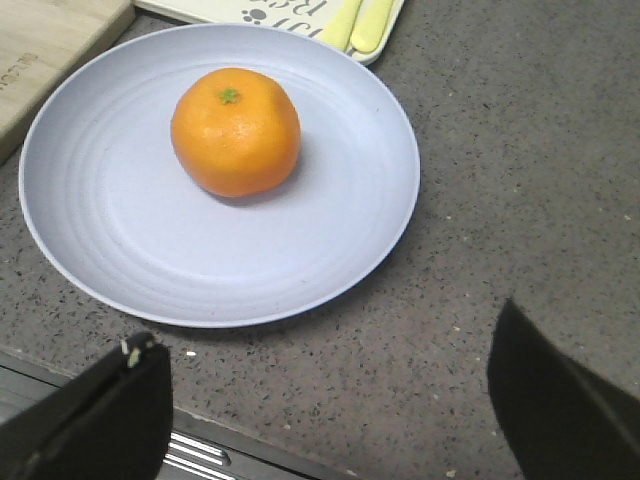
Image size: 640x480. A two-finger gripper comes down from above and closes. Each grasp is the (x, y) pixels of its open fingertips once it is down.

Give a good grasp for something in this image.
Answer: [[158, 142], [312, 135]]

